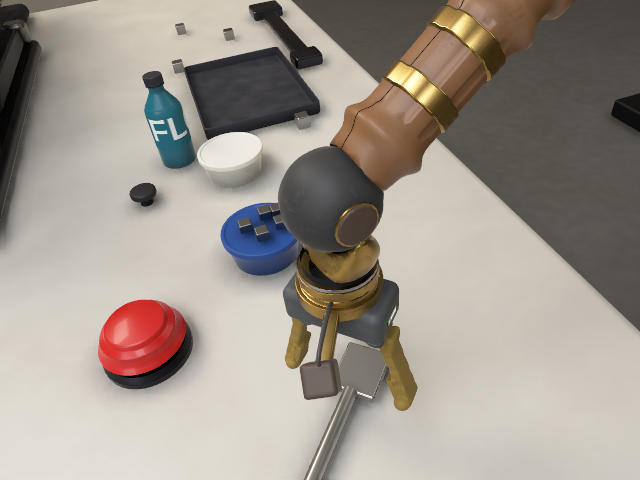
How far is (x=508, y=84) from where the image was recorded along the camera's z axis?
2844 millimetres

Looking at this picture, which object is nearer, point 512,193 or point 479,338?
point 479,338

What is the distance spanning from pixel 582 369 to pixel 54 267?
0.728m

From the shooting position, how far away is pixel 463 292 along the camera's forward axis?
2.113 feet

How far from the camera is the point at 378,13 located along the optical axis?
391.5cm

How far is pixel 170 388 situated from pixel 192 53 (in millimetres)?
1042

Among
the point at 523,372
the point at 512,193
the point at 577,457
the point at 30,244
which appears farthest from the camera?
the point at 512,193

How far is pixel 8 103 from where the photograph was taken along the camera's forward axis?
1.126m

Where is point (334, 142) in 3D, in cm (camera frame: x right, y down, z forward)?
(1.0, -6.5, 33.1)

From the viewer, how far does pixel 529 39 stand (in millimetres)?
310

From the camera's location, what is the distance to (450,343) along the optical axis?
1.931 ft

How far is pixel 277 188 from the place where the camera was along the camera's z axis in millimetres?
853

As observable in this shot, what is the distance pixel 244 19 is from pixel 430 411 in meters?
1.352

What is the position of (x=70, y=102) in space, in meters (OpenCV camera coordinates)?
(-0.596, -0.328, 1.194)

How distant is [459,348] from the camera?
58.2cm

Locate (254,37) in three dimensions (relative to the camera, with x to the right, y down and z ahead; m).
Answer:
(-0.183, -0.566, 1.398)

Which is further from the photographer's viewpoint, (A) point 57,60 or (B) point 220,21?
(B) point 220,21

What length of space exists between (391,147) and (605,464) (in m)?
0.388

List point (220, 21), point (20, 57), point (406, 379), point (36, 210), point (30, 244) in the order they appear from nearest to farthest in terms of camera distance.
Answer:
point (406, 379)
point (30, 244)
point (36, 210)
point (20, 57)
point (220, 21)

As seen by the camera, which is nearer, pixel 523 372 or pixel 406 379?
pixel 406 379

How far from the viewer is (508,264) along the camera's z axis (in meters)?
0.673

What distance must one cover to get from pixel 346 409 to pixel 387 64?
3.006m

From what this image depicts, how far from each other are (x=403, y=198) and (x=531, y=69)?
2603 millimetres
